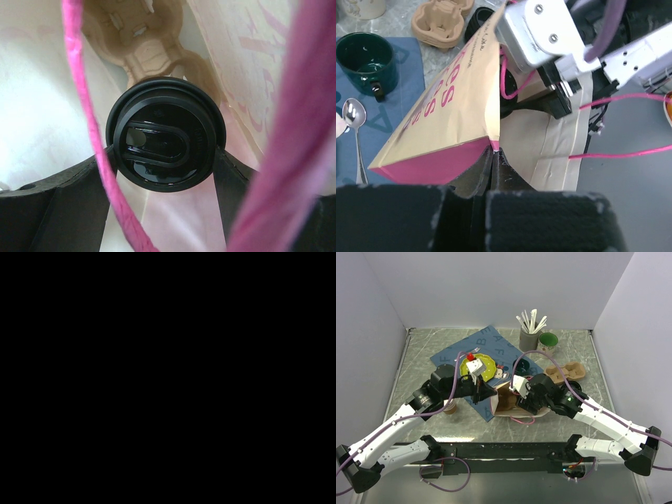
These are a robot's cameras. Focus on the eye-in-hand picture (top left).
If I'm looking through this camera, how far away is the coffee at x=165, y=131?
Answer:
132 millimeters
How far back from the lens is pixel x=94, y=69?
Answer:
264 millimeters
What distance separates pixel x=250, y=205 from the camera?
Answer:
78 millimeters
